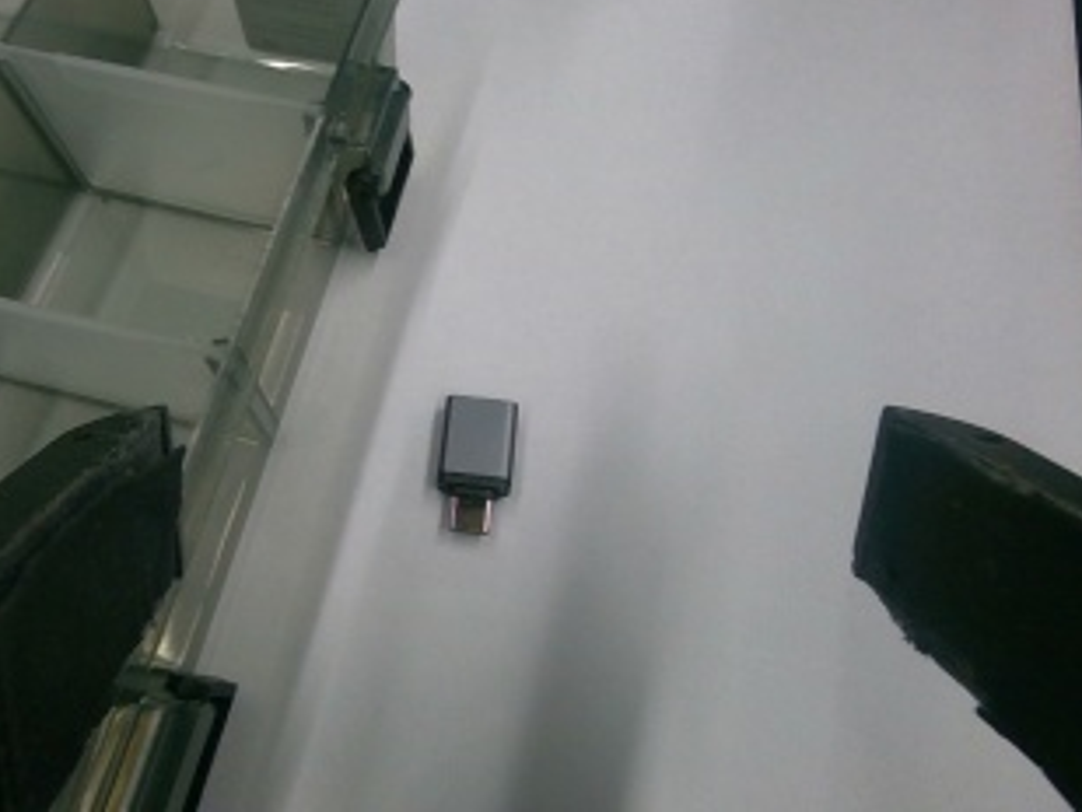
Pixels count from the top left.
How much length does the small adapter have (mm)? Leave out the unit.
26
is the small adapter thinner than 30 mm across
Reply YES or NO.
YES.
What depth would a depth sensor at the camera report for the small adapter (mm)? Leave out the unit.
151
